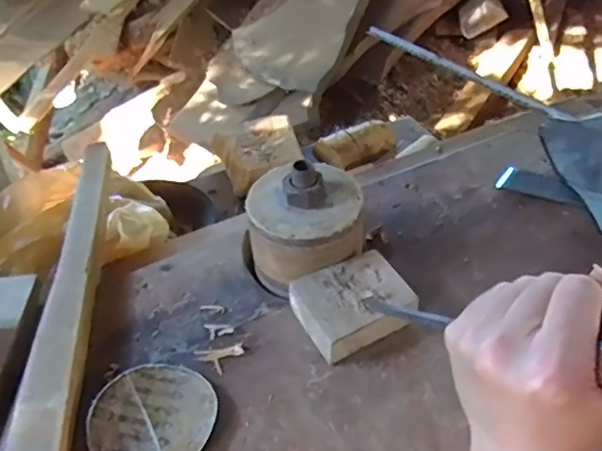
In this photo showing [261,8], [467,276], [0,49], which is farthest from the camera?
[261,8]

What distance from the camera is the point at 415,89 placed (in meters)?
2.156

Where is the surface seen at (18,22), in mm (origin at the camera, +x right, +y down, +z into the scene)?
(-920, -663, 1829)

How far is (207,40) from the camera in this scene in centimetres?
226.2

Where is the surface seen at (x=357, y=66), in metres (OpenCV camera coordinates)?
(0.206, -0.580, 2.045)

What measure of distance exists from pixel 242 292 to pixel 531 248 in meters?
0.270

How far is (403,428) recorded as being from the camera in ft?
1.322

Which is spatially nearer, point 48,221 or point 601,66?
point 48,221

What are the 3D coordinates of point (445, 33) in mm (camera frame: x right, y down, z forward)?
(604, -803, 2345)

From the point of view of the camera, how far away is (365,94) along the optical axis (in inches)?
82.92

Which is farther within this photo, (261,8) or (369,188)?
(261,8)

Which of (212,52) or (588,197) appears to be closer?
(588,197)

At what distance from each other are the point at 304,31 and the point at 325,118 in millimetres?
372

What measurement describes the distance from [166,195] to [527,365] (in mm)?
538

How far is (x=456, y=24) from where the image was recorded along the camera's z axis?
7.611ft

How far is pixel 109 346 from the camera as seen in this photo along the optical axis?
1.517ft

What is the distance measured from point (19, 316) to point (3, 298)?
28 mm

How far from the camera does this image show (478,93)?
207.0 centimetres

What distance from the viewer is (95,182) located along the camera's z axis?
0.584m

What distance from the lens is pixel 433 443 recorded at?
0.392m

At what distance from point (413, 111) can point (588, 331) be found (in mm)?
2038

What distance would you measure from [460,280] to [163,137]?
1.736 m

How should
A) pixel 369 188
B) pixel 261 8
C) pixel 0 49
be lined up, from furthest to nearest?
pixel 261 8 > pixel 0 49 > pixel 369 188
